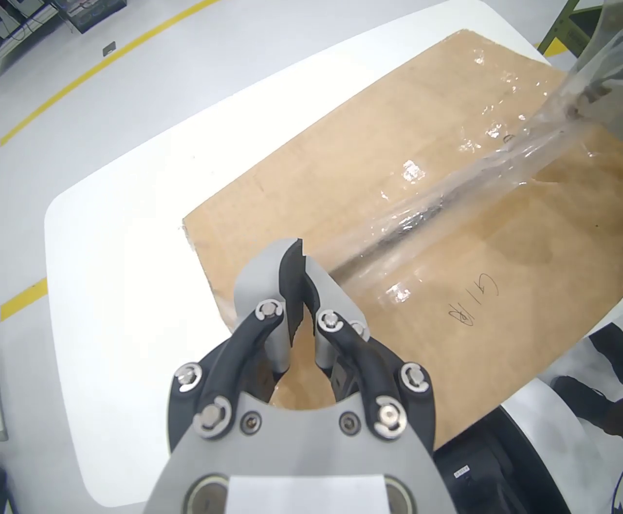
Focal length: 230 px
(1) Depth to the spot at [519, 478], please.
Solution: I'd say 47.2 cm.
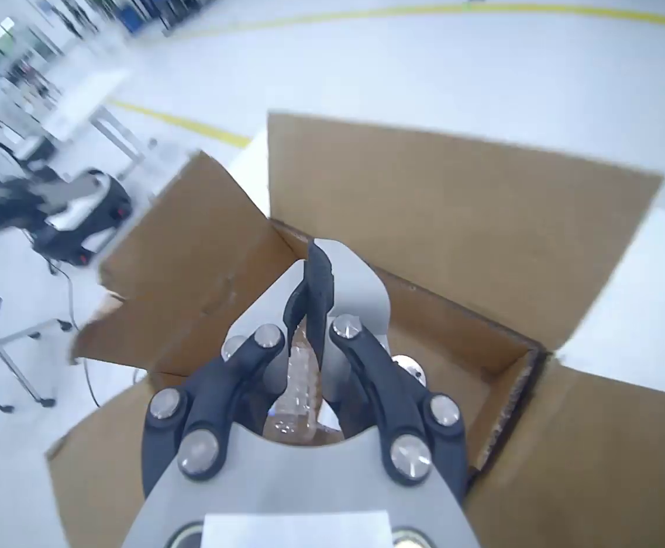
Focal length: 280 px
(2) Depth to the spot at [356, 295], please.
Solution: I'd say 9.8 cm.
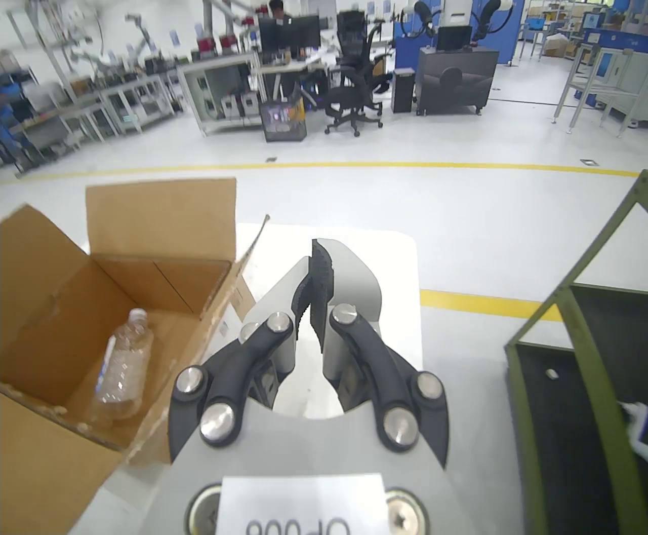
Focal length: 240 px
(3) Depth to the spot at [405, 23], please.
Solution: I'd say 300.8 cm.
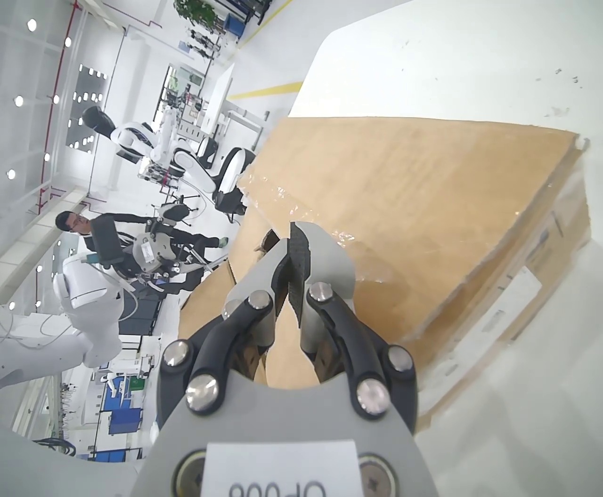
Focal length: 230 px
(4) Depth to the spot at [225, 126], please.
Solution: I'd say 358.4 cm.
